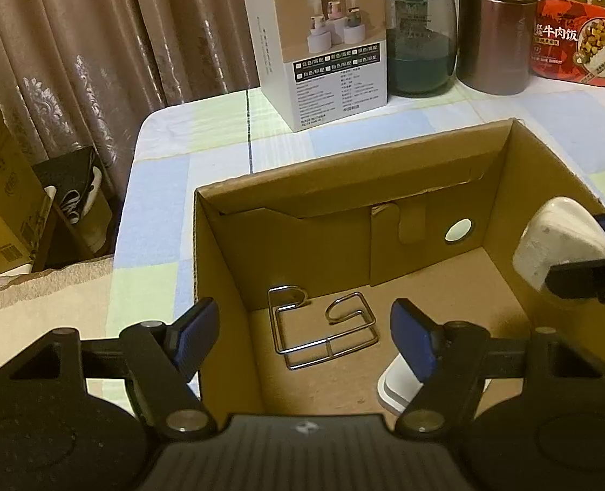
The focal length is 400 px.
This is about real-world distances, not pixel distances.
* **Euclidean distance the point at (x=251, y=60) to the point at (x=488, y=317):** 1284 millimeters
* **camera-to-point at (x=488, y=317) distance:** 284 millimeters
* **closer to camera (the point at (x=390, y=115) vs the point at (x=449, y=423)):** the point at (x=449, y=423)
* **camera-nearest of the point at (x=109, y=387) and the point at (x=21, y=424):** the point at (x=21, y=424)
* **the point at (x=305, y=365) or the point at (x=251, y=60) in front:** the point at (x=305, y=365)
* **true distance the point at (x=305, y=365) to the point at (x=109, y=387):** 154 millimeters
